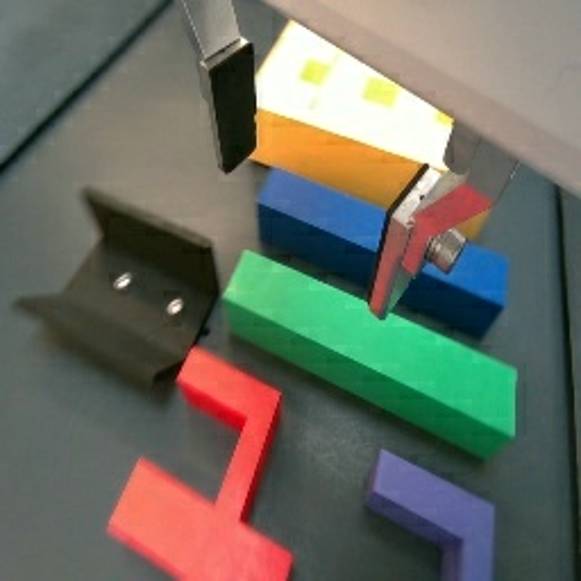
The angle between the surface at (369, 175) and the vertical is 3°.
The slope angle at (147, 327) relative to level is 1°.
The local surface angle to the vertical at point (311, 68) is 89°.
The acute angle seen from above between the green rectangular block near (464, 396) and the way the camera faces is 70°.
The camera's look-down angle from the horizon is 55°.
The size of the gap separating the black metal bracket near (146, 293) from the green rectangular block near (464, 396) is 1.8 cm.
